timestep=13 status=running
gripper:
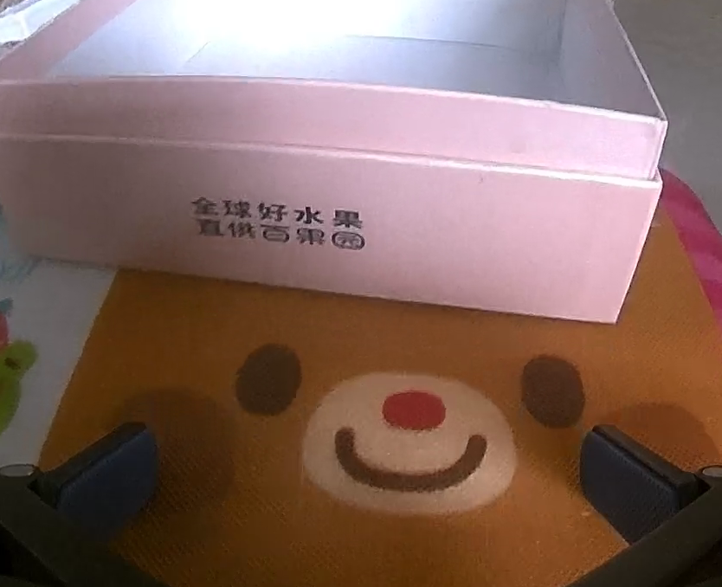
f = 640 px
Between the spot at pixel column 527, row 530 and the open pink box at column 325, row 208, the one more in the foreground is the spot at pixel column 527, row 530.
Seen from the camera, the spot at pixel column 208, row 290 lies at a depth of 19.6 centimetres.
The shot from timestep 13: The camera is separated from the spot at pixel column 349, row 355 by 17.7 centimetres.
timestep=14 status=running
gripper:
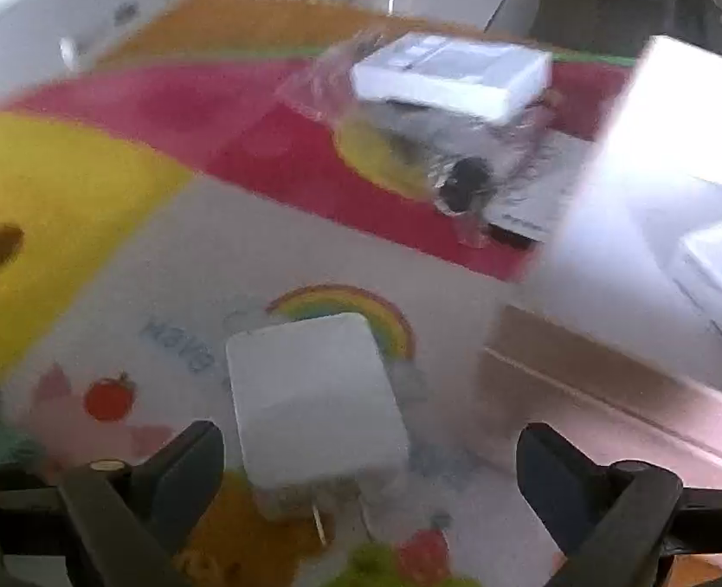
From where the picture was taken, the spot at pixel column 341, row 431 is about 15.4 centimetres away.
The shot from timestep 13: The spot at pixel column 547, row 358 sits 17.5 centimetres from the camera.
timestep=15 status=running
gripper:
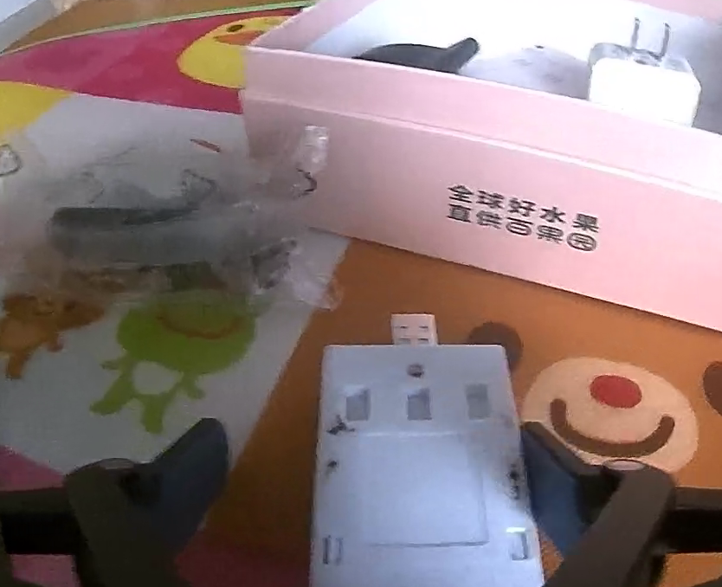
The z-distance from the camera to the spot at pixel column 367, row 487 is 13.4 centimetres.
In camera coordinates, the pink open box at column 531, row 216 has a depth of 19.7 centimetres.
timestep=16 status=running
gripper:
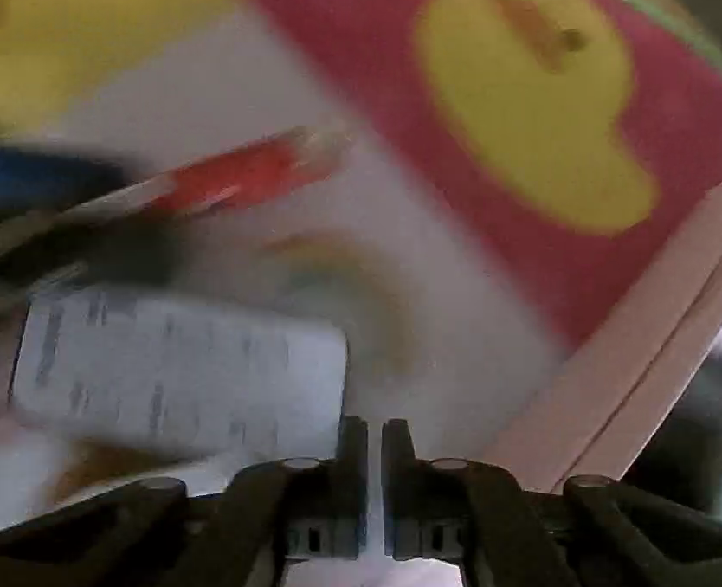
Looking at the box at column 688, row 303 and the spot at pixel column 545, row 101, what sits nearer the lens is the box at column 688, row 303.
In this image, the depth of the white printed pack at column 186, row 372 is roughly 15.7 centimetres.
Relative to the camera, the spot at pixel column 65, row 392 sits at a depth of 14.7 centimetres.
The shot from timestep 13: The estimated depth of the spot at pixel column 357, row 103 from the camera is 15.0 centimetres.
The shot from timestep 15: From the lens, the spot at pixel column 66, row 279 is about 21.5 centimetres away.
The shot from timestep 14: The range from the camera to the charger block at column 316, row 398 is 16.1 centimetres.
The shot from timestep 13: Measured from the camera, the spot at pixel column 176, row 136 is 16.5 centimetres away.
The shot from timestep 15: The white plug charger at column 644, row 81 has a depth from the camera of 22.8 centimetres.
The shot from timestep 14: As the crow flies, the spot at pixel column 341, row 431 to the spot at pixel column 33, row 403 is 12.1 centimetres.
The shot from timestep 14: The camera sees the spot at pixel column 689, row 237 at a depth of 23.1 centimetres.
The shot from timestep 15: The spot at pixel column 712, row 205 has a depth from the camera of 16.9 centimetres.
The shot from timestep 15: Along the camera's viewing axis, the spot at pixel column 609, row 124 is 17.0 centimetres out.
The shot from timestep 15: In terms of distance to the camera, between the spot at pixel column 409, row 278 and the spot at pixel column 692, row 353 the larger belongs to the spot at pixel column 409, row 278.
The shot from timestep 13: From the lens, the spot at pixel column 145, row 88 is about 15.6 centimetres away.
